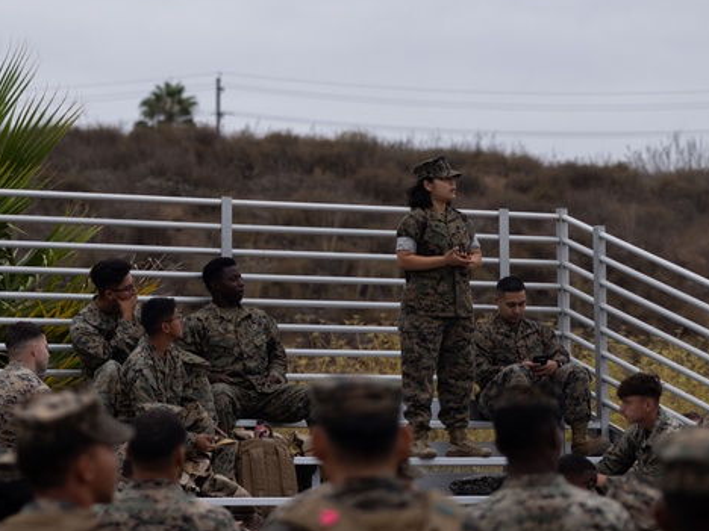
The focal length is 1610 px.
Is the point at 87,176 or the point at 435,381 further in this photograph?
the point at 87,176

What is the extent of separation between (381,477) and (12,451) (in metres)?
1.98

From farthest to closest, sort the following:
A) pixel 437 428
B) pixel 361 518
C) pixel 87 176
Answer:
pixel 87 176, pixel 437 428, pixel 361 518

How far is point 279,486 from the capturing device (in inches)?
408

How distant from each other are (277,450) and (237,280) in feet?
4.73

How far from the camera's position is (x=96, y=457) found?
4.27 meters

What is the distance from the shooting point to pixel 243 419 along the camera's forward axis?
1153cm

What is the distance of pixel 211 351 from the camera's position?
37.5ft

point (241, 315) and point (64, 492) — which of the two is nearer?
point (64, 492)

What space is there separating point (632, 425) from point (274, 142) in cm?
2660

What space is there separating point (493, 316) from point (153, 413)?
7678 mm

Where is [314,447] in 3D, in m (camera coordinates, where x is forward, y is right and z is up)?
(4.45, -0.11, -0.50)

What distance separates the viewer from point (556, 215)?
13.4m

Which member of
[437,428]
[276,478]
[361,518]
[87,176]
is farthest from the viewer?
[87,176]

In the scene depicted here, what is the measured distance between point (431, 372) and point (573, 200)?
952 inches

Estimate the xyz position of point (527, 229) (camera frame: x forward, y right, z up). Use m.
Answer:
(35.34, 3.80, 0.80)

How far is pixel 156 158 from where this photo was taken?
35.3 m

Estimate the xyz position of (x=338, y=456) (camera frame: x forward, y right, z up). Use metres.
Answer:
(4.27, -0.04, -0.50)

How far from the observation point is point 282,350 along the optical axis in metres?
11.7

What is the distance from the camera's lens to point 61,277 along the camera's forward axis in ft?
47.3

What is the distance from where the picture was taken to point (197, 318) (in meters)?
11.4

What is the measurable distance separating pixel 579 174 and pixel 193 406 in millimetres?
27568

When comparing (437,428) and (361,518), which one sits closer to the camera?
(361,518)
